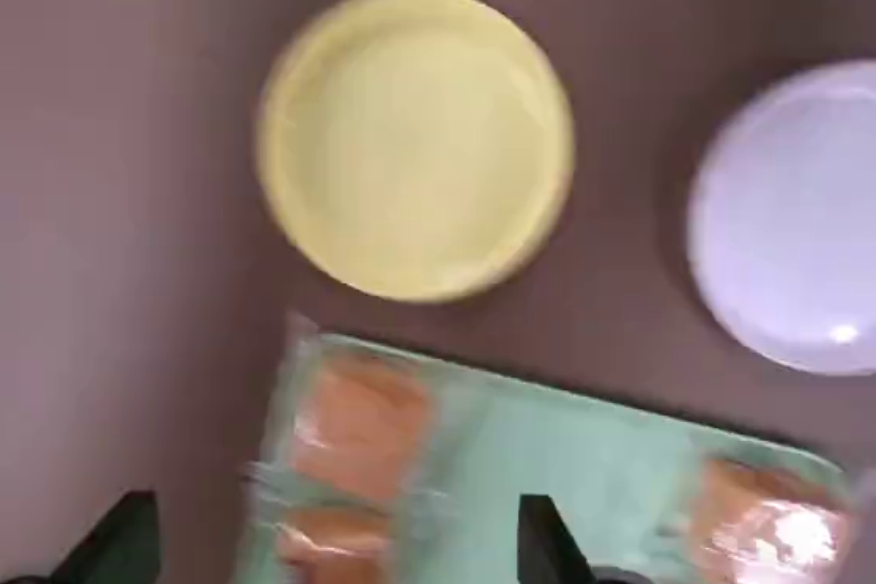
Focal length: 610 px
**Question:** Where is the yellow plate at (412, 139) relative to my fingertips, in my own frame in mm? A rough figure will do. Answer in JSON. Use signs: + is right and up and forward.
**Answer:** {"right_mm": 28, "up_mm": 125, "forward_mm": 248}

